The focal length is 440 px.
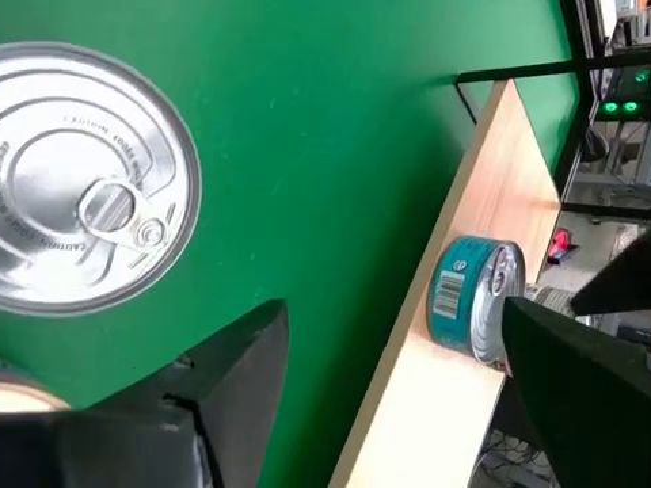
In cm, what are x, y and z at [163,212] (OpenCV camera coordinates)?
(-6.2, -1.2, 17.5)

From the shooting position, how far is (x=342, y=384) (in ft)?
1.042

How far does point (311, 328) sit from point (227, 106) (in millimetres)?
145

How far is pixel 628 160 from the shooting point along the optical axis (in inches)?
116.21

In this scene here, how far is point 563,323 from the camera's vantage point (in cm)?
8.5

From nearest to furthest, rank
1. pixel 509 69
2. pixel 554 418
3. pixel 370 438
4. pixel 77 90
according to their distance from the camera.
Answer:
1. pixel 554 418
2. pixel 77 90
3. pixel 370 438
4. pixel 509 69

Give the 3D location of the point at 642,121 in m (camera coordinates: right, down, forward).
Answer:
(2.113, -0.819, 2.805)

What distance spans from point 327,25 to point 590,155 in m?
0.493

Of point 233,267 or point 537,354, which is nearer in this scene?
point 537,354

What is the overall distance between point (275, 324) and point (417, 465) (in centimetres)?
28.8

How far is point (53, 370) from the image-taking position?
0.183m

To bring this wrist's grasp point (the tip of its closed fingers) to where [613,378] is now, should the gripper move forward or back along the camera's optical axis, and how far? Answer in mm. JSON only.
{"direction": "back", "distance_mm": 43}

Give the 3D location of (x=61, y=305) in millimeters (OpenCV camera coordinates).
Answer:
(-89, 21, 154)

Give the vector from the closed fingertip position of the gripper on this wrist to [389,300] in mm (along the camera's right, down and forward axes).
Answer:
(33, 25, 232)

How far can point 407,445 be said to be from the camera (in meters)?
0.310

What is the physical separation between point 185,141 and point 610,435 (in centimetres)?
16.5

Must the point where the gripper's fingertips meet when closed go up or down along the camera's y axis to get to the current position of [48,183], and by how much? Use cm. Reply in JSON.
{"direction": "up", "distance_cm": 3.8}

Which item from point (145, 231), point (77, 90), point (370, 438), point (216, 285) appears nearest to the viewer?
point (77, 90)

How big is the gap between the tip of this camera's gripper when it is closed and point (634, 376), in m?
0.054

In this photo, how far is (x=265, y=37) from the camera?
0.225 m

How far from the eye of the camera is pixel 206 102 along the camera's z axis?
209mm

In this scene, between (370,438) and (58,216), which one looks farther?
(370,438)

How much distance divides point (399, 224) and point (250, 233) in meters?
0.134

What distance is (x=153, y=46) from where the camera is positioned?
18.9 centimetres

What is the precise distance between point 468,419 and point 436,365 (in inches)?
3.86

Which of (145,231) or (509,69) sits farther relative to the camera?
(509,69)

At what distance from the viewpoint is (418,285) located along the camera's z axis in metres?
0.295
